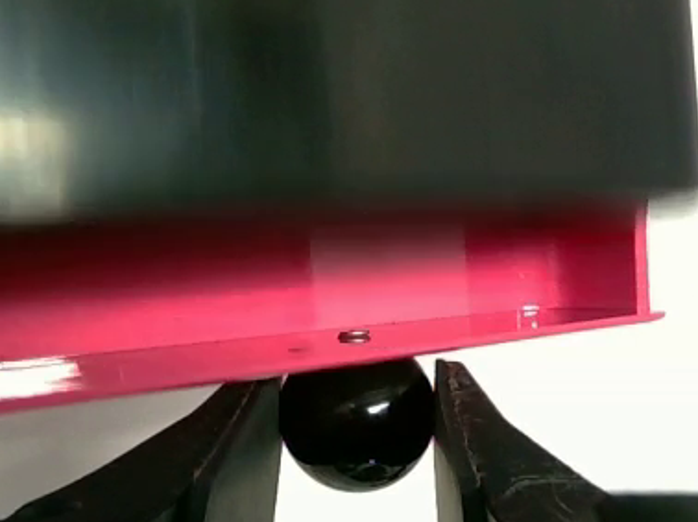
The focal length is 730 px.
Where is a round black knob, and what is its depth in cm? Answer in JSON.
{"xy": [357, 427], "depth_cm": 13.3}
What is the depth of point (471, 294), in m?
0.18
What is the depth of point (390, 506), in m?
0.34
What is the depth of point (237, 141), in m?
0.09
